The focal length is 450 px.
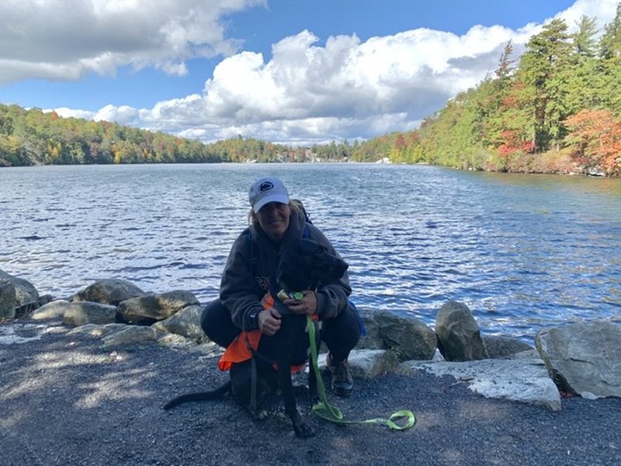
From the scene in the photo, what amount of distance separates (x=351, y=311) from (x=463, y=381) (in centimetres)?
161

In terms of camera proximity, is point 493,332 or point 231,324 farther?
point 493,332

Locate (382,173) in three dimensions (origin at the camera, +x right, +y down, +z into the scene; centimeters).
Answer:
(1241, -1026, 7850)

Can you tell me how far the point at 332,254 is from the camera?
145 inches

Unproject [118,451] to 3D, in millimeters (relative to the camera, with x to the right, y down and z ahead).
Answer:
(-1417, 1611, 3350)

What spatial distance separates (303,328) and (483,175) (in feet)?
183

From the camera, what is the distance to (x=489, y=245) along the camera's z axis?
16.0 meters

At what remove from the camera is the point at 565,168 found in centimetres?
4831

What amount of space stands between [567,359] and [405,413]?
199cm

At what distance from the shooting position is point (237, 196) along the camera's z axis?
37.0 m

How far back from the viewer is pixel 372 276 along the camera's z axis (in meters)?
12.4

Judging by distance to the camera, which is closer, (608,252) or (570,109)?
(608,252)

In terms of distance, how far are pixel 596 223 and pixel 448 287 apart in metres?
11.8

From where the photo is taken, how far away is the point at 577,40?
49156 millimetres

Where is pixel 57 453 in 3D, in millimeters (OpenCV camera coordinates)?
(-1848, 1615, 3322)

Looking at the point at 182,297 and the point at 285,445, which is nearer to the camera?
the point at 285,445

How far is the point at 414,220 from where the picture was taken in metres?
22.2

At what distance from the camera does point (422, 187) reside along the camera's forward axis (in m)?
42.5

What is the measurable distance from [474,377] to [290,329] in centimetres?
233

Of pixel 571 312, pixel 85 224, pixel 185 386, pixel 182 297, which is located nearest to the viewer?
pixel 185 386

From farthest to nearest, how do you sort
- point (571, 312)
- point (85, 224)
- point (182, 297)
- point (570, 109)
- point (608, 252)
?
1. point (570, 109)
2. point (85, 224)
3. point (608, 252)
4. point (571, 312)
5. point (182, 297)

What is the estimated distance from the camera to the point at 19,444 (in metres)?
3.44

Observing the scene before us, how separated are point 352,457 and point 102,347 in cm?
391
